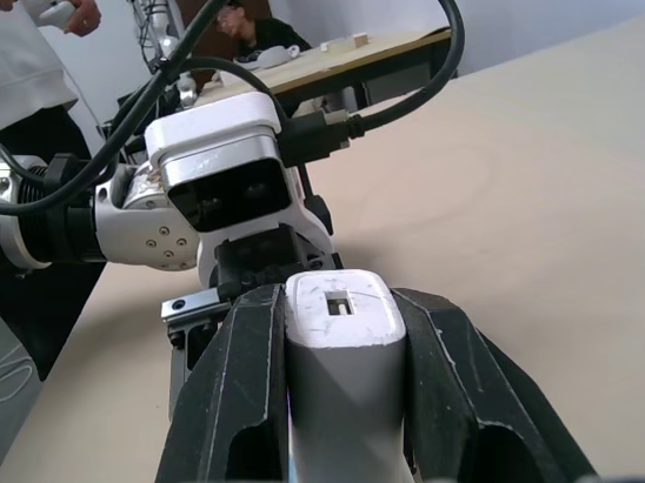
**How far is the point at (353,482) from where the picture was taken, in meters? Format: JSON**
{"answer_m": 0.089}

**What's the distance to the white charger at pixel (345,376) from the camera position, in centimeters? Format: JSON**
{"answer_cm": 7.9}

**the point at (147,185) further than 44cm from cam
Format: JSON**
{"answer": false}

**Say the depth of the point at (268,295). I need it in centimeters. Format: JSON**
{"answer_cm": 8.8}

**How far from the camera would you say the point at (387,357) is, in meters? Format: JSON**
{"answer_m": 0.078}

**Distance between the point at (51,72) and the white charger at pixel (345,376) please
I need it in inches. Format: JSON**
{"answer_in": 42.9}

